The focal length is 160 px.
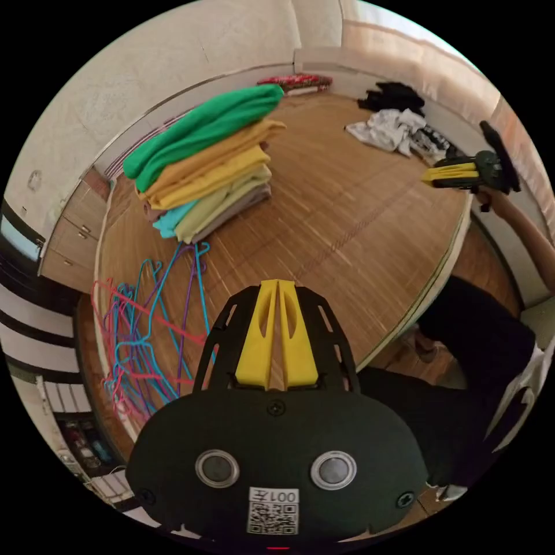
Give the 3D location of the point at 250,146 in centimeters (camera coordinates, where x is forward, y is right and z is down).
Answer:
(23.2, -5.5, -24.3)

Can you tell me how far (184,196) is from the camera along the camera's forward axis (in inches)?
8.99

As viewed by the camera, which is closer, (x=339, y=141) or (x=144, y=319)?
(x=144, y=319)

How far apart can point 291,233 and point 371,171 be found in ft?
1.077

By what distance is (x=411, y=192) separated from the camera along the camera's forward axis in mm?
318

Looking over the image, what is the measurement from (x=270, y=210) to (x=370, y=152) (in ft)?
1.415

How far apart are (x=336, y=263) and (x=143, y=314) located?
18.00 inches

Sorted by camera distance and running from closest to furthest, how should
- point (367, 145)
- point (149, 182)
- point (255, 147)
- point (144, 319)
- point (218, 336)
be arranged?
point (218, 336), point (149, 182), point (255, 147), point (144, 319), point (367, 145)

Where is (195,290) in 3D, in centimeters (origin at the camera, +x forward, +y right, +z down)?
(31.1, -17.8, 2.0)

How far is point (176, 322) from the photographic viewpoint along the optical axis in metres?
0.294

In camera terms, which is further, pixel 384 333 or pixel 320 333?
pixel 384 333

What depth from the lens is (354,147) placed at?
0.421m

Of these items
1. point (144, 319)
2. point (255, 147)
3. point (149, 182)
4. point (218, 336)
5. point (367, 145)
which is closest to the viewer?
point (218, 336)

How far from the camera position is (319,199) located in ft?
1.123

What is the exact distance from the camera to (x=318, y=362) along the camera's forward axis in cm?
6.7

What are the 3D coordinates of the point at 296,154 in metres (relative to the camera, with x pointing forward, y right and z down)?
(0.428, 0.052, -0.404)

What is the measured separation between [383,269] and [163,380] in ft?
1.598

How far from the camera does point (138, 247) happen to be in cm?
40.5

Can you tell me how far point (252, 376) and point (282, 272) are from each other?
23.8cm

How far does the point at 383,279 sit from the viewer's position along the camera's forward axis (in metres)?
0.256

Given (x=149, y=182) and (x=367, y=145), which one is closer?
(x=149, y=182)

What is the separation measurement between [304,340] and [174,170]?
29.1 cm

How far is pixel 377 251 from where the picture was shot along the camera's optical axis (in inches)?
10.84
